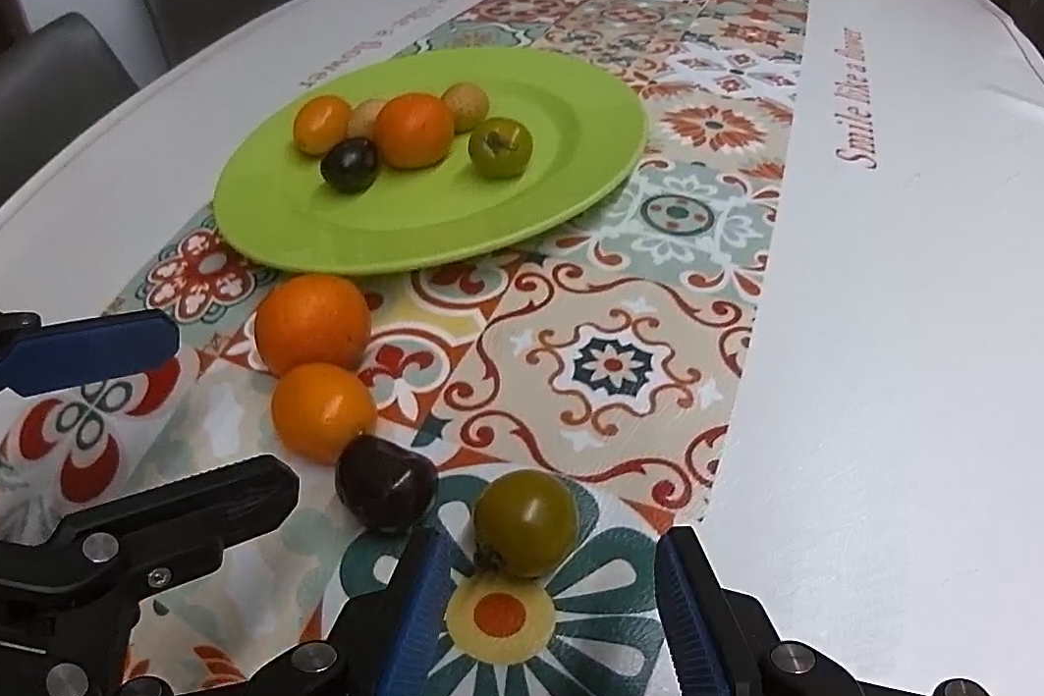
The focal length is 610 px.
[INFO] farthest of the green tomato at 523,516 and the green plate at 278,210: green plate
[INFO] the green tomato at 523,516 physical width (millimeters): 26
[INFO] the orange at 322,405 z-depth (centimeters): 16.7
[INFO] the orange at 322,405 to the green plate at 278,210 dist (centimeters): 13.8
